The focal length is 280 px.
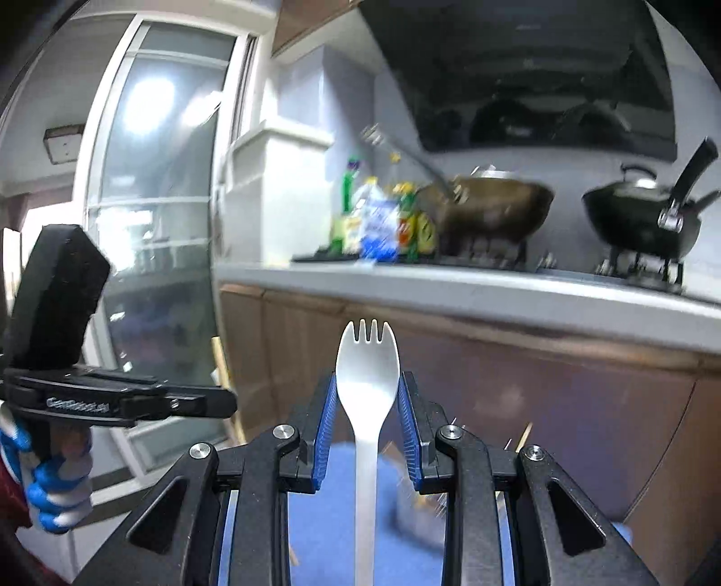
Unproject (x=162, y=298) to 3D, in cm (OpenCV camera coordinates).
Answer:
(-73.2, -3.2, 79.8)

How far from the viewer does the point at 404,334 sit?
1.301 feet

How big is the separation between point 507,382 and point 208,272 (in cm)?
101.9

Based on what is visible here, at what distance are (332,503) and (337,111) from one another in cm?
108.7

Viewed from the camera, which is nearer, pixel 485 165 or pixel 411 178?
pixel 485 165

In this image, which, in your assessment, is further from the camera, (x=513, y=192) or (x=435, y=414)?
(x=513, y=192)

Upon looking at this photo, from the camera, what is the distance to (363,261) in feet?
2.194

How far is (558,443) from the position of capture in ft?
0.890

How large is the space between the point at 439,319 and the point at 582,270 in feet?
2.073

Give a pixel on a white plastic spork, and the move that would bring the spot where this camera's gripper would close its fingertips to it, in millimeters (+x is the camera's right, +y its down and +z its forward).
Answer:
[367,360], offset (-1, -13, -9)

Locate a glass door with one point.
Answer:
(152, 203)

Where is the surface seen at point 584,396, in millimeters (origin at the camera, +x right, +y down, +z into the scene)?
(262, 107, 246)

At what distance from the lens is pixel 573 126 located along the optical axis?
19.33 inches

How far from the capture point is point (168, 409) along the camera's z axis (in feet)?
0.349

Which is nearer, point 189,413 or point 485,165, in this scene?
point 189,413

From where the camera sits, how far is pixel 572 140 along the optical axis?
0.524 metres

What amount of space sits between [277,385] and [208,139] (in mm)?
939

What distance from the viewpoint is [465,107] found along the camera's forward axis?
63.1 centimetres

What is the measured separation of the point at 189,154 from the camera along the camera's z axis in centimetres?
75.8
